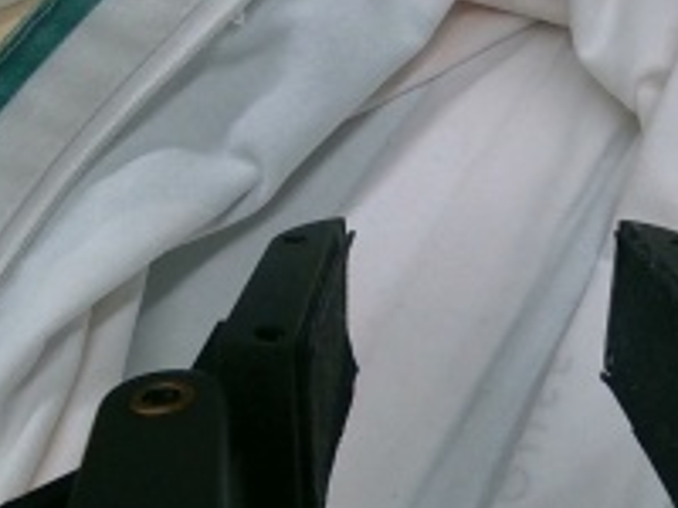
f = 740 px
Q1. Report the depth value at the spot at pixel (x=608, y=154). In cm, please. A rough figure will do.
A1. About 22 centimeters.

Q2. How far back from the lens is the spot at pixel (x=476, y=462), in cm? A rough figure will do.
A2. That's 19 centimeters.

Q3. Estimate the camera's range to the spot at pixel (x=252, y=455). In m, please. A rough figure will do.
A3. That's 0.08 meters.

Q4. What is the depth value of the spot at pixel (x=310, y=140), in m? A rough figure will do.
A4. It's about 0.22 meters away.

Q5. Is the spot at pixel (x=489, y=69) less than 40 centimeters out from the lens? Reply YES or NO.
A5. YES.

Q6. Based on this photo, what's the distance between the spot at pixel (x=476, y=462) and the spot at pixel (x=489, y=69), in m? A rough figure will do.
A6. Looks like 0.13 meters.

